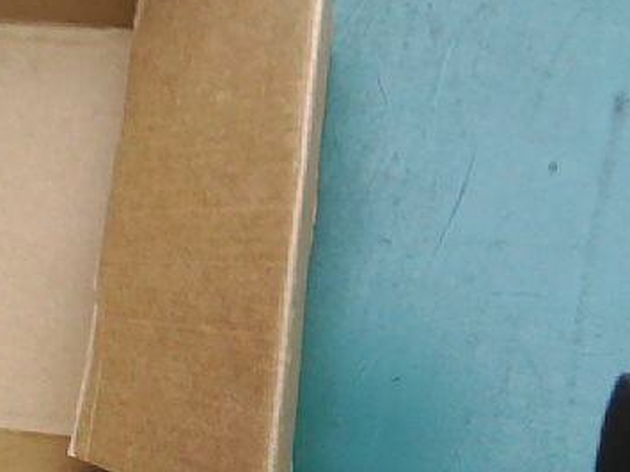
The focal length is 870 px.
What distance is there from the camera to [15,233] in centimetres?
36.6

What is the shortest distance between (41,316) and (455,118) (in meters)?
0.191

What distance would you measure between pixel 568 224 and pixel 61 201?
0.689 feet

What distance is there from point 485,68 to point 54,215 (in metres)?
0.193

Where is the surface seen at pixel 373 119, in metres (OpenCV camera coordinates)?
(0.025, -0.049, 0.371)

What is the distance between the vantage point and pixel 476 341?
1.162 ft

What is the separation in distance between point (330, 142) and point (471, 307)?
8.9 centimetres

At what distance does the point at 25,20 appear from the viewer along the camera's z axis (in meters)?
0.374

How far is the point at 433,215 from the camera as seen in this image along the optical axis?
1.191ft

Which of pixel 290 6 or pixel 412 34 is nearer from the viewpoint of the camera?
pixel 290 6

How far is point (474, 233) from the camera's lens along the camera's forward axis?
0.361 meters

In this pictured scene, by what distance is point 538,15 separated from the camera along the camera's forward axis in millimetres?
376

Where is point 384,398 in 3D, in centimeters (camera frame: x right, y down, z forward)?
(2.7, 6.4, 35.2)

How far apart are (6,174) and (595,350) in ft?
0.828

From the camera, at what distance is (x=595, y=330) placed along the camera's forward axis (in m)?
0.353

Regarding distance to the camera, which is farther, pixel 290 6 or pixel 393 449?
pixel 393 449

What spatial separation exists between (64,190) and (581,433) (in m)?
0.230

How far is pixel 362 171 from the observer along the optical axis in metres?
0.367

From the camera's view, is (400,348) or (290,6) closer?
(290,6)

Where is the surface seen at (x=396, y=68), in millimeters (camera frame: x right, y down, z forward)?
(35, -72, 374)

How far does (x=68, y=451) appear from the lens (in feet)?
1.089
